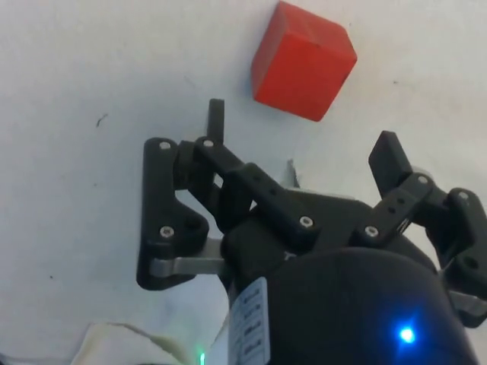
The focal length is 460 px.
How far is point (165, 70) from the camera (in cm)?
33.5
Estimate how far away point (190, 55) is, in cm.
32.8
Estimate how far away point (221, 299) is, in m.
0.52
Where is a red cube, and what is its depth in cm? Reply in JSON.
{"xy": [303, 61], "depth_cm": 27.6}
